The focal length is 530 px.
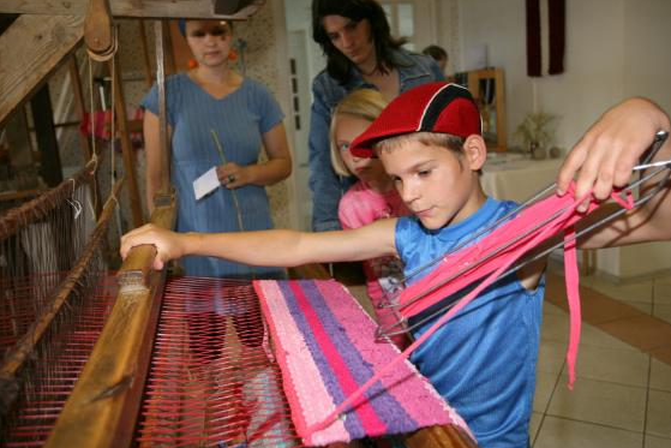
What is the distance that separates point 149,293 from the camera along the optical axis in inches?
42.6

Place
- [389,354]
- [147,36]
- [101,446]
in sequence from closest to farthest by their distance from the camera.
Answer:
[101,446], [389,354], [147,36]

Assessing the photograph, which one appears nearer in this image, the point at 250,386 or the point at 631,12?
the point at 250,386

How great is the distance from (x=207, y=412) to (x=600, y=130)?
0.85 meters

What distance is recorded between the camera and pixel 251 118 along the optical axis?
2232mm

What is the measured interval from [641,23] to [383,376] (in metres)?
4.19

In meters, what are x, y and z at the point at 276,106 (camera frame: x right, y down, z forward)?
(-0.26, -0.52, 2.33)

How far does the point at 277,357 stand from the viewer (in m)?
1.03

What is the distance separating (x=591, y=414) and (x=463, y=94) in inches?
85.5

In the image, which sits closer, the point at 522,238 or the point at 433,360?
the point at 522,238

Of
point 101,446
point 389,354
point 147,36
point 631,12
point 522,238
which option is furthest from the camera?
point 147,36

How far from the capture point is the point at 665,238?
3.38 ft

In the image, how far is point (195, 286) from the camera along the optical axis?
62.6 inches

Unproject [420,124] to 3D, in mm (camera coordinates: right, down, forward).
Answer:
(173, -203, 1065)

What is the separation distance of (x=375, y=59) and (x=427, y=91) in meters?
1.14

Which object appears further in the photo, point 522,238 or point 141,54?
point 141,54

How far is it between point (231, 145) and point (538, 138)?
3.71m

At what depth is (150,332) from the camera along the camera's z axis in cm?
106

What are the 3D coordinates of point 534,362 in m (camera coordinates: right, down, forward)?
(0.45, 0.31, 1.19)

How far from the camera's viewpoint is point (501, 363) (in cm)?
117

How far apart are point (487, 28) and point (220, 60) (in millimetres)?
4638

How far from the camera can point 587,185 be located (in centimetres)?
79

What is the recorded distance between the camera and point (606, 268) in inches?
175
